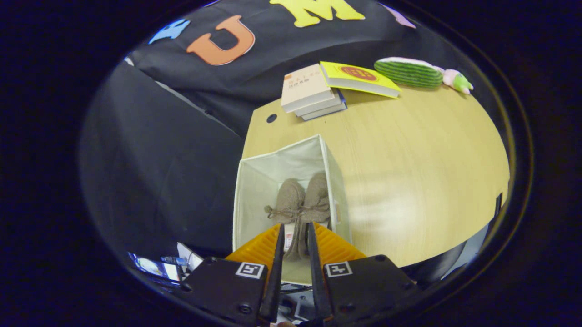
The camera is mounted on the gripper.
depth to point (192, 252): 56.2 cm
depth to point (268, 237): 11.5 cm
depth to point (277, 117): 63.5 cm
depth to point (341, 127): 44.4 cm
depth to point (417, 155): 29.1 cm
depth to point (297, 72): 49.5 cm
